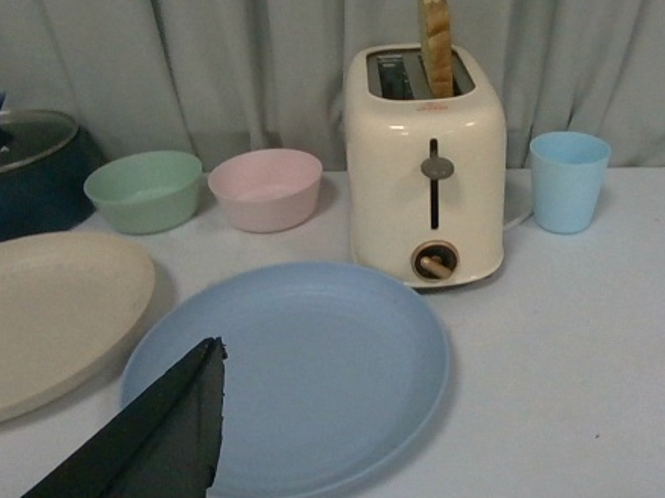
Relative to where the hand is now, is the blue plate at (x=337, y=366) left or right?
It's left for the blue plate at (x=337, y=366).
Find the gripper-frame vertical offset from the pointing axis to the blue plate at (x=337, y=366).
Move 10.1 in down.
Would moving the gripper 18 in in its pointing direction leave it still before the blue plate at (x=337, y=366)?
No
